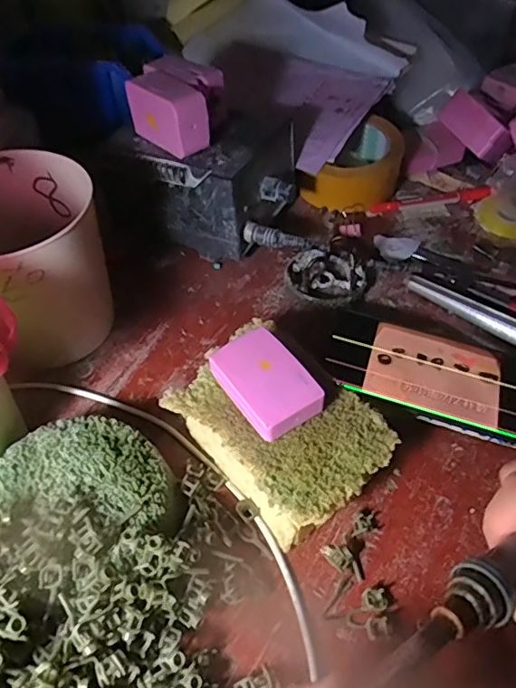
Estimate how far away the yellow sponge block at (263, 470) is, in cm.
33.9
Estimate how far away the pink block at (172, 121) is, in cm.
41.6
